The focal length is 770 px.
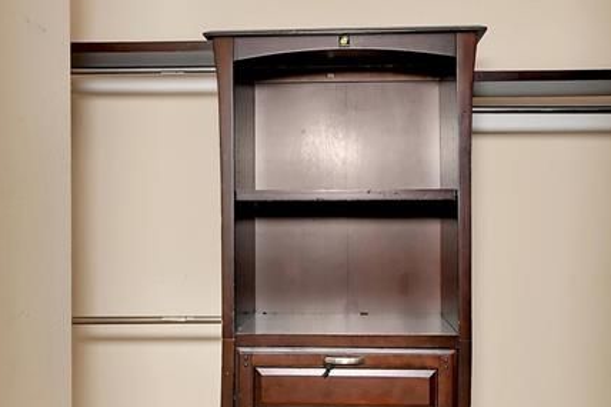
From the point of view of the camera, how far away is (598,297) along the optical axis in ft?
8.50

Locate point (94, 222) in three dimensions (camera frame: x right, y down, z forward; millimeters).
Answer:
(-746, 71, 2763)

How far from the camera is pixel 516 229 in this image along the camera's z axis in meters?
2.63

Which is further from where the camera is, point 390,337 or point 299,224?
point 299,224

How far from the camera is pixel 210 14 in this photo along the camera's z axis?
2.78 m

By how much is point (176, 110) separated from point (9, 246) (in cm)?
123

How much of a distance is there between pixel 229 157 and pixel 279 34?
1.23 ft

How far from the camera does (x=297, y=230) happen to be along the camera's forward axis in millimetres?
2642

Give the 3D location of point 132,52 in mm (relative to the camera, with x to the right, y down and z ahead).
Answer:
(-541, -470, 2473)

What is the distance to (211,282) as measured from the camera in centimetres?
272

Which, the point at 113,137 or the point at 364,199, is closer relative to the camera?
the point at 364,199

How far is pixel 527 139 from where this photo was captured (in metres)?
2.63

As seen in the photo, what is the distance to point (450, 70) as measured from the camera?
2.54 meters

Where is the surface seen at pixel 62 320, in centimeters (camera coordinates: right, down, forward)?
(-59, 29, 187)

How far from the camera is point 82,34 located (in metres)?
2.82

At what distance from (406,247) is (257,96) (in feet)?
2.38

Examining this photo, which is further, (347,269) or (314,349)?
(347,269)

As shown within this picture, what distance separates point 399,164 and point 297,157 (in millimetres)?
349

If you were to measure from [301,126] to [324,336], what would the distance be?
0.82 meters

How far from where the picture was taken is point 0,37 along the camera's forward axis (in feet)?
5.27

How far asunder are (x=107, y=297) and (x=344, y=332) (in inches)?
38.9
